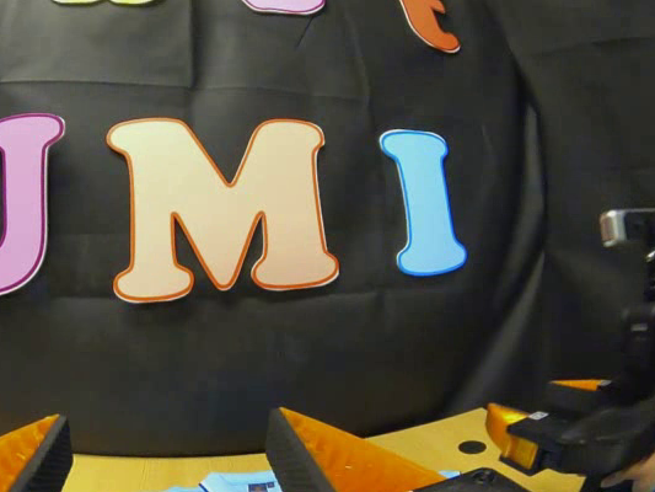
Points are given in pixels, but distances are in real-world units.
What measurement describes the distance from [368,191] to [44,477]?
619mm

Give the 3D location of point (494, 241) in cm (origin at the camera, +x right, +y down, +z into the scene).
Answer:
(35.3, -1.0, 76.0)

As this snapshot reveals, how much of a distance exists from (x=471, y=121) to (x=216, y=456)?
854 mm

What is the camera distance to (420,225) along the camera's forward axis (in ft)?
2.222

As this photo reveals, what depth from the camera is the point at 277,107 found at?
606 millimetres

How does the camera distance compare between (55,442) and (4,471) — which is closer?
(4,471)

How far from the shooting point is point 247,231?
55.7 centimetres

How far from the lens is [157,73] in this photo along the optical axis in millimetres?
534

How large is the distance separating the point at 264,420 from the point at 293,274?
268mm

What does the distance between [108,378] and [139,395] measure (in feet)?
0.184

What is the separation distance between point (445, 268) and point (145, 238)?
20.20 inches

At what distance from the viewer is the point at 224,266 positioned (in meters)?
0.539

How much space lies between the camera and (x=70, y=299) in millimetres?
447

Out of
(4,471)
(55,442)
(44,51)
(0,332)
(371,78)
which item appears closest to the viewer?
(4,471)

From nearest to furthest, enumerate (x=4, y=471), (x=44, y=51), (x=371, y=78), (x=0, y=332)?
1. (x=4, y=471)
2. (x=0, y=332)
3. (x=44, y=51)
4. (x=371, y=78)

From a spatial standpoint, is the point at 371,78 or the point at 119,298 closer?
the point at 119,298

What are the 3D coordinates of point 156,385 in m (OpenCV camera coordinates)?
(-0.235, 0.237, 0.502)

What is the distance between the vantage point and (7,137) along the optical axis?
399 millimetres

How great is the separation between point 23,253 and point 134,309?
0.183m

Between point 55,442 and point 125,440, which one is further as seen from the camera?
point 125,440

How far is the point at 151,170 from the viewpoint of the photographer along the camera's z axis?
0.505 metres

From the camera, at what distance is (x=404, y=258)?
2.168ft

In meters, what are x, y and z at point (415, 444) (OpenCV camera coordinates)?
(0.192, 0.378, 0.606)
